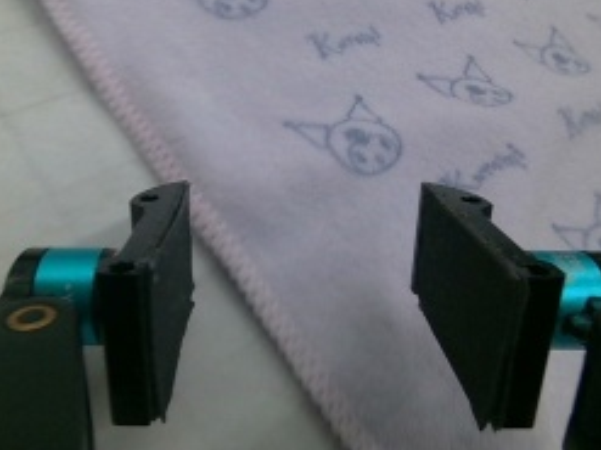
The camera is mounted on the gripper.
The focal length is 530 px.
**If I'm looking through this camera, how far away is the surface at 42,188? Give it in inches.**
4.1in

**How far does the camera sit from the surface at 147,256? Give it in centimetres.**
6.8cm

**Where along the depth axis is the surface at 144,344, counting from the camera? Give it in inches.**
2.7in

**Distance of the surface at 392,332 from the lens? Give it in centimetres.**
10.4cm

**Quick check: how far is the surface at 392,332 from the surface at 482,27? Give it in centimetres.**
14.8cm

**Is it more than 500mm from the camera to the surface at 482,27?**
no

